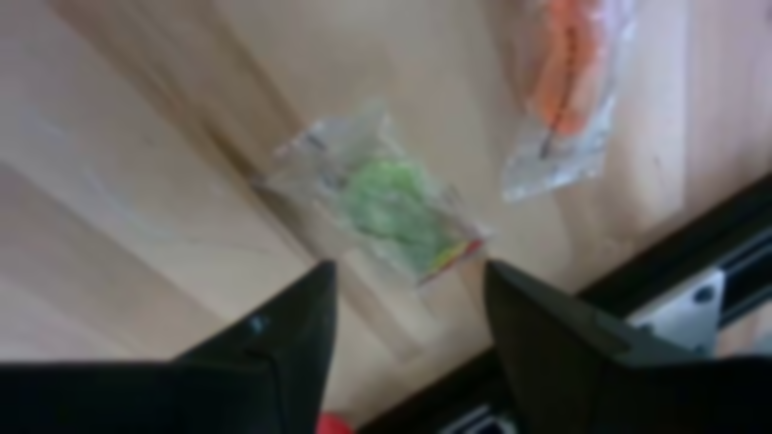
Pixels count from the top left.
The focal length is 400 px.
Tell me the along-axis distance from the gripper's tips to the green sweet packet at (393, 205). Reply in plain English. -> Around 24 millimetres to go.
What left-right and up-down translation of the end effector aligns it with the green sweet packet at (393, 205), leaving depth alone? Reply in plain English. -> Just 8 millimetres left and 14 millimetres up.
